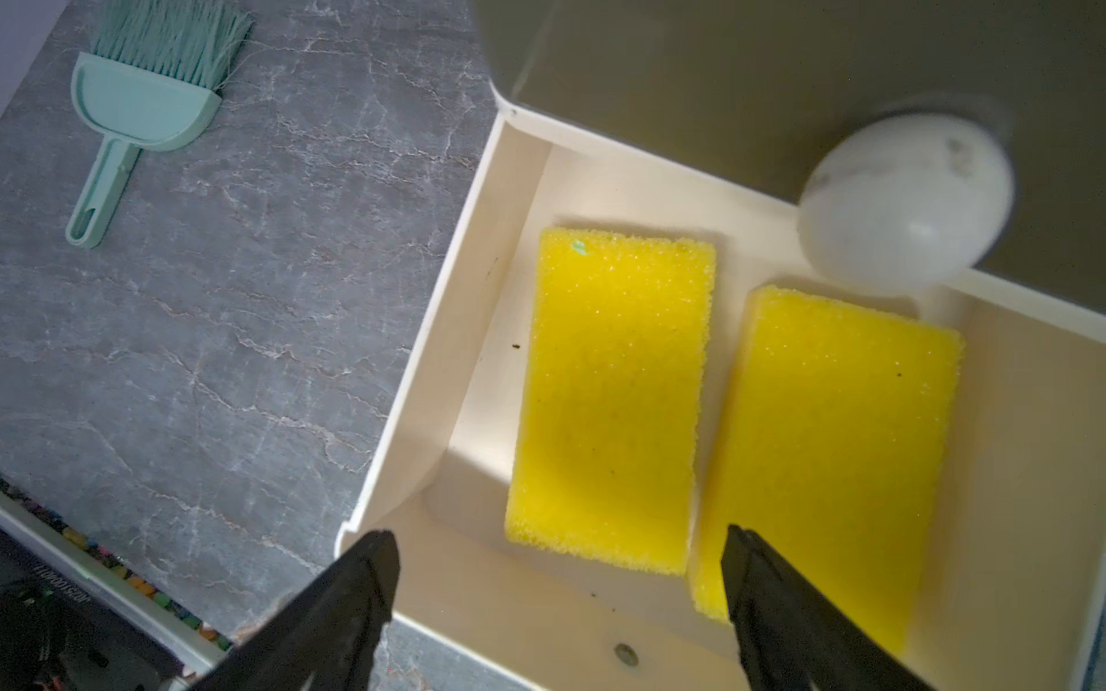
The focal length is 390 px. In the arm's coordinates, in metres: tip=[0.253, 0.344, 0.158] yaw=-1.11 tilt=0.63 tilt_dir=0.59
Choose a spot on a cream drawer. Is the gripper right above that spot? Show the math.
Cream drawer: pixel (454, 334)
Going straight down, the gripper lands at: (568, 506)
Gap right in the image ≈ -0.041 m
Gap up in the image ≈ 0.057 m
Image right, in the arm's axes = (cos(yaw), sin(yaw)) = (cos(-1.11), sin(-1.11)) = (0.445, -0.896)
Image up, in the arm's axes = (-sin(yaw), cos(yaw)) = (0.896, 0.445)
Move = gap right × image right + gap up × image up = -0.041 × (0.445, -0.896) + 0.057 × (0.896, 0.445) = (0.033, 0.062) m
New position = tip + move = (0.253, 0.344) + (0.033, 0.062) = (0.286, 0.406) m
Distance to move = √(0.033² + 0.062²) = 0.070 m
Lined up (within 0.02 m)? 0.070 ≥ 0.02, so no
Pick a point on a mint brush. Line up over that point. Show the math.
Mint brush: pixel (144, 90)
Going straight down, the gripper lands at: (568, 506)
Gap right in the image ≈ -0.322 m
Gap up in the image ≈ 0.246 m
Image right, in the arm's axes = (cos(yaw), sin(yaw)) = (cos(-1.11), sin(-1.11)) = (0.445, -0.896)
Image up, in the arm's axes = (-sin(yaw), cos(yaw)) = (0.896, 0.445)
Move = gap right × image right + gap up × image up = -0.322 × (0.445, -0.896) + 0.246 × (0.896, 0.445) = (0.077, 0.398) m
New position = tip + move = (0.253, 0.344) + (0.077, 0.398) = (0.330, 0.742) m
Distance to move = √(0.077² + 0.398²) = 0.405 m
Lined up to begin with (within 0.02 m)? 0.405 ≥ 0.02, so no
